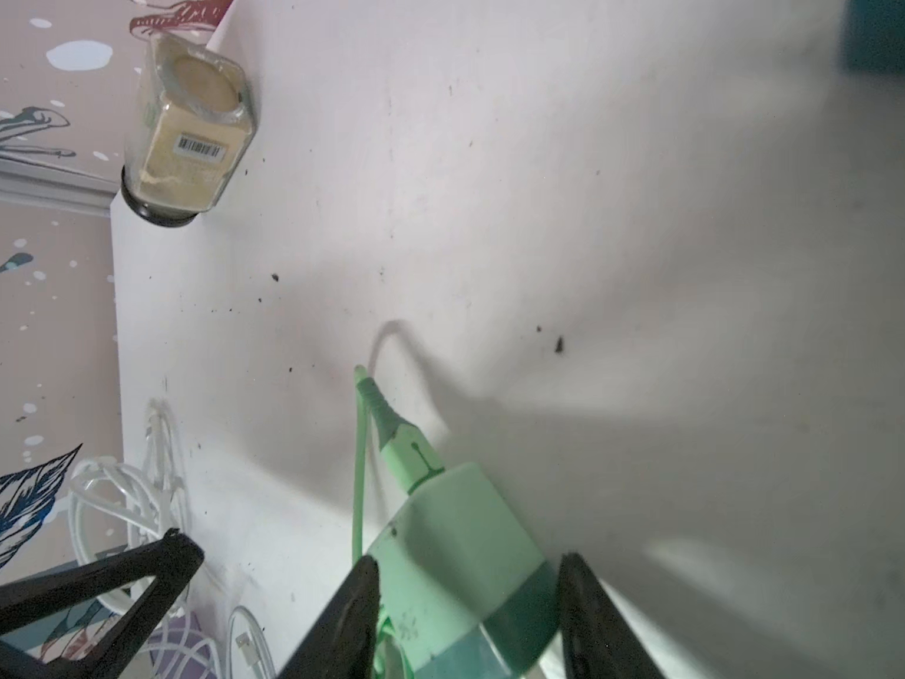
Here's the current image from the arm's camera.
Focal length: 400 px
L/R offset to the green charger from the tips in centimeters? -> For the green charger: 0.1 centimeters right.
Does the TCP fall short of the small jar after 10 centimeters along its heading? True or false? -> true
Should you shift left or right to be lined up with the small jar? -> Left, I think.
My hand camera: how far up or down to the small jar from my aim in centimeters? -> About 9.3 centimeters up.
